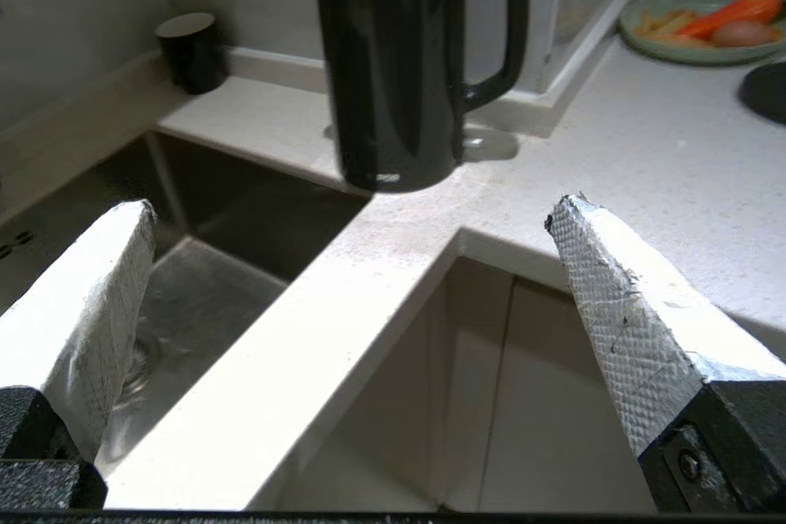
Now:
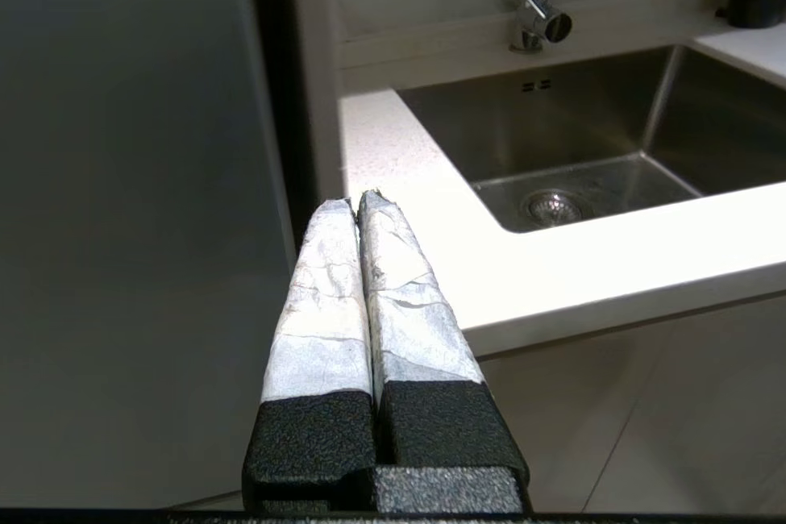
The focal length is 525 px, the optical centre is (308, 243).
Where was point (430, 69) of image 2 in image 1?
hidden
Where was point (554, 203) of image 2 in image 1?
hidden
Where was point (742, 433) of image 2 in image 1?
hidden
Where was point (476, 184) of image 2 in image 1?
hidden
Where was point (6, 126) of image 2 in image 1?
out of view
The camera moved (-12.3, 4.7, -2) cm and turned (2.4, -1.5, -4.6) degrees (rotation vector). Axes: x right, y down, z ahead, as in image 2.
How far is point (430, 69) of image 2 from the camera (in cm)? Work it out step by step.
Match in image 1: hidden, so can't triangulate
Depth by eye: about 83.9 cm
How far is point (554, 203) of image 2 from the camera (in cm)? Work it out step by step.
Match in image 1: hidden, so can't triangulate
Depth by eye: about 88.7 cm
